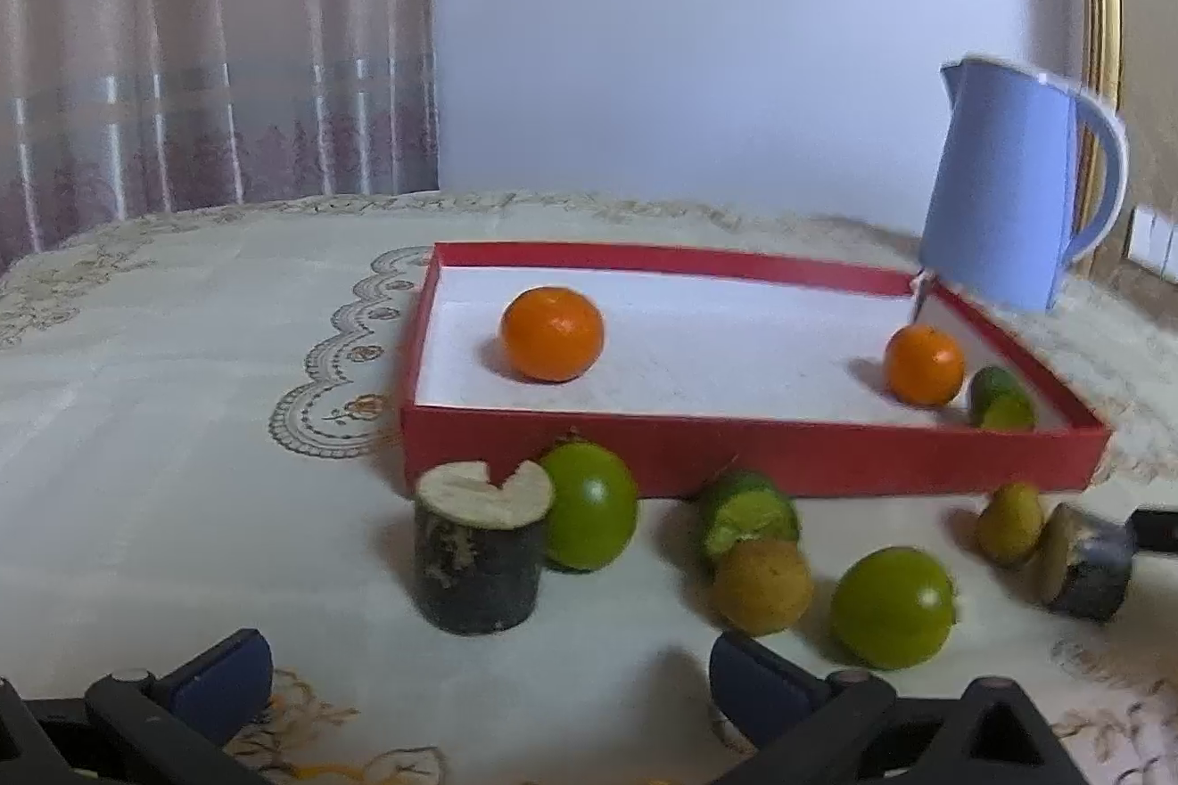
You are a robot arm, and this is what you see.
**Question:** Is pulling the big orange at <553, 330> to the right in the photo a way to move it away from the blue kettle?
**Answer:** No

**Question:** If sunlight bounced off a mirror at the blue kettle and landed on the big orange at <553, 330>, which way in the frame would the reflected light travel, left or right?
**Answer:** Left

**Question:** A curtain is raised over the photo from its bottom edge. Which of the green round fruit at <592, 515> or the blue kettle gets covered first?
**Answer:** The green round fruit

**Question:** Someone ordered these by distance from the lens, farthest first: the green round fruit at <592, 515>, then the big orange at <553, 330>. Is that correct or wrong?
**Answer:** Wrong

